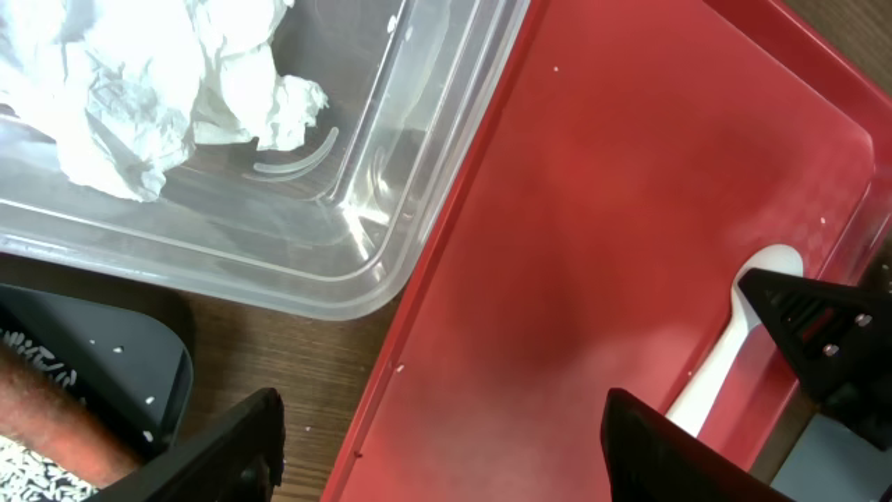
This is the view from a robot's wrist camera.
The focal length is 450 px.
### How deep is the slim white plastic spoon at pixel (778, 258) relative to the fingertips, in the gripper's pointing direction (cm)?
approx. 19.6 centimeters

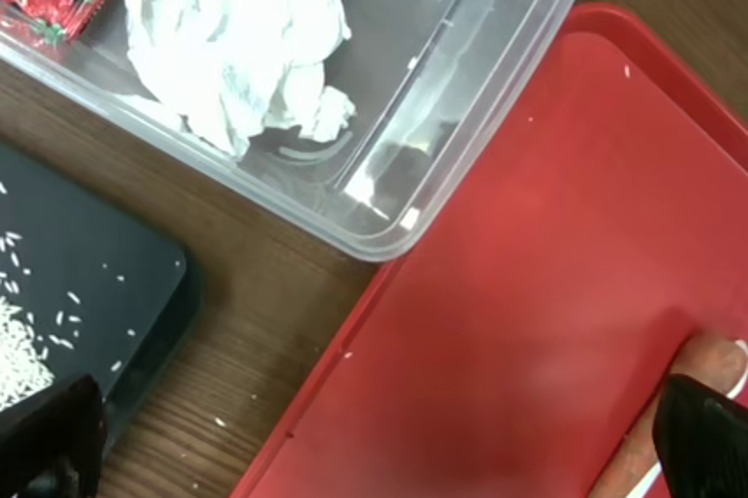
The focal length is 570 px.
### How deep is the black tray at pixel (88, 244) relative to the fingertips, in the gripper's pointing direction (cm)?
approx. 16.7 centimeters

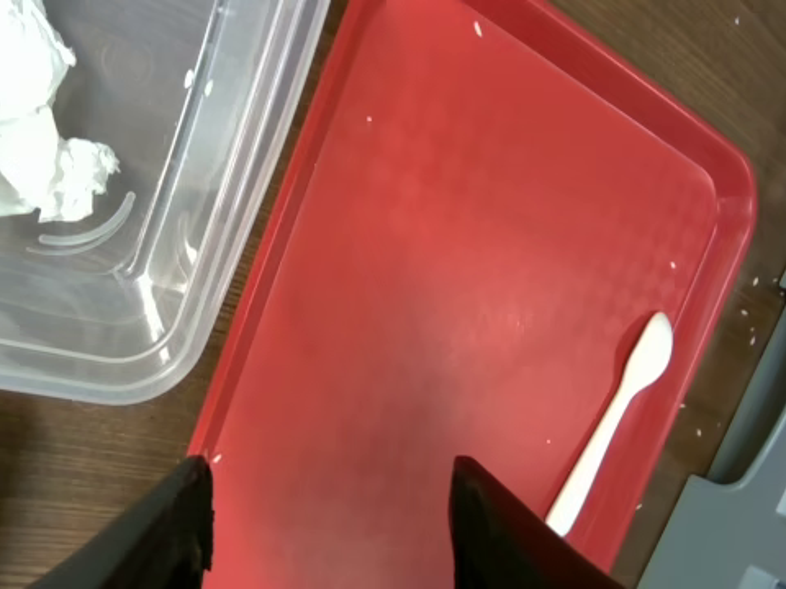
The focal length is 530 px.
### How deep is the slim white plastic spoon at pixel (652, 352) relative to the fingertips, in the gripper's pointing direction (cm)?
approx. 21.7 centimeters

